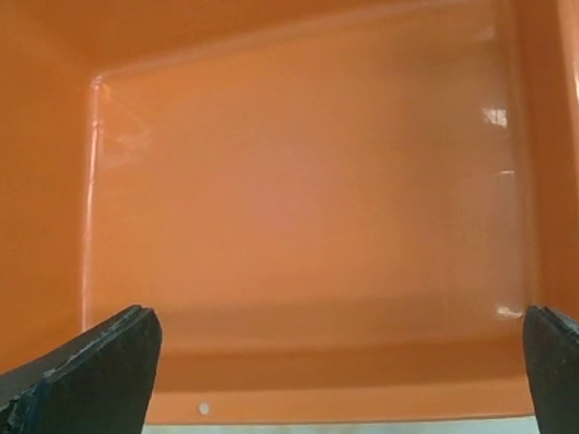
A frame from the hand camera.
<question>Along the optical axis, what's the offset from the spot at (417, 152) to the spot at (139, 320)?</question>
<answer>about -10.2 inches</answer>
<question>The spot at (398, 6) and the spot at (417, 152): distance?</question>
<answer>about 3.9 inches</answer>
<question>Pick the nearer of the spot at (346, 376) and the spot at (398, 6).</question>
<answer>the spot at (346, 376)</answer>
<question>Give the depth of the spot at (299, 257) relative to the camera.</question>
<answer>about 16.2 inches</answer>
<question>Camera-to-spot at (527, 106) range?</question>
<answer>about 14.5 inches</answer>
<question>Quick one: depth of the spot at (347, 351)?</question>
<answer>about 14.9 inches</answer>
